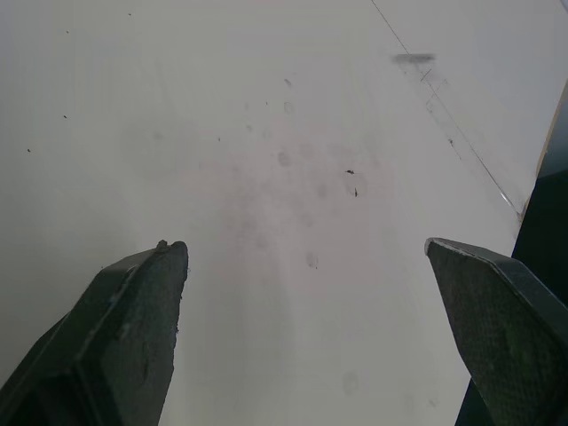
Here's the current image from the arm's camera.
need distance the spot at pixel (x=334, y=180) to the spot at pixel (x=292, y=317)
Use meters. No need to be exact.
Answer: Straight line: 0.08 meters.
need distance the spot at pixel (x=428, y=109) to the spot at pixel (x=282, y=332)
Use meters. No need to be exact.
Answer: Straight line: 0.22 meters.
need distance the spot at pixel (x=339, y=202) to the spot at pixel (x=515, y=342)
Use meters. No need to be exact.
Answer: Straight line: 0.14 meters.
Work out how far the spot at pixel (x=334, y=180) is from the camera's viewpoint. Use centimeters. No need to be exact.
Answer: About 20 centimeters.
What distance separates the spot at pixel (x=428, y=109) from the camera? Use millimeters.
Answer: 280 millimeters.
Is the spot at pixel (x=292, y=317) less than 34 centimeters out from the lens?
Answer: Yes.
